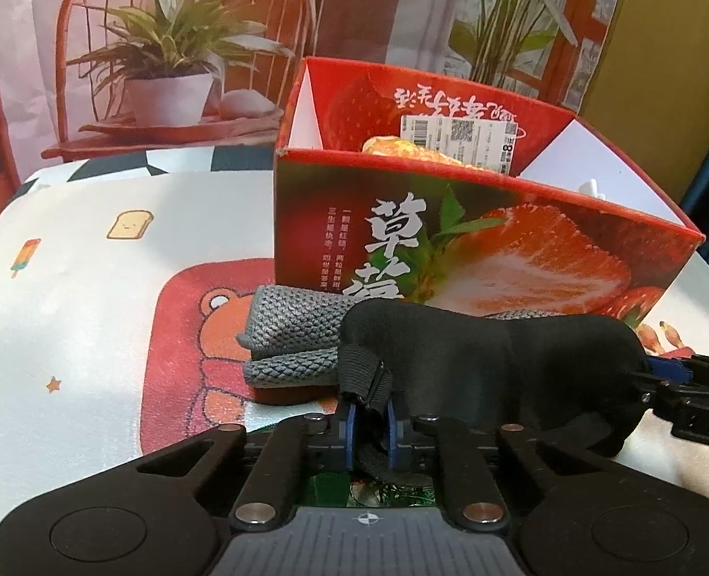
Any idea how far the grey knitted cloth @ 293,341 is from the white cartoon cloth @ 82,289? Round it. Use a full sentence.
The distance from the grey knitted cloth @ 293,341 to the white cartoon cloth @ 82,289 is 19 centimetres.
What distance is the grey knitted cloth @ 293,341 from the camera at? Round it. Use a full sentence.
Seen from the camera, the grey knitted cloth @ 293,341 lies at a depth of 20 centimetres.
Camera distance of the white cartoon cloth @ 82,289? Round it. Use a full sentence.
The z-distance from the camera to the white cartoon cloth @ 82,289 is 25 centimetres.
The surface at 527,206 and the surface at 382,71: which of them is farther from the lens? Use a full sentence.
Checking the surface at 527,206 against the surface at 382,71, the farther from the camera turns out to be the surface at 382,71.
Please determine how far apart the surface at 386,156 and the black sleep mask @ 485,366 are. Round it. Use a full sentence.
Measured point to point, the surface at 386,156 and the black sleep mask @ 485,366 are 11 centimetres apart.
quick check: the surface at 386,156 or the red strawberry box @ 479,247 closer to cam? Use a full sentence.
Between the red strawberry box @ 479,247 and the surface at 386,156, the nearer to the camera turns out to be the surface at 386,156.
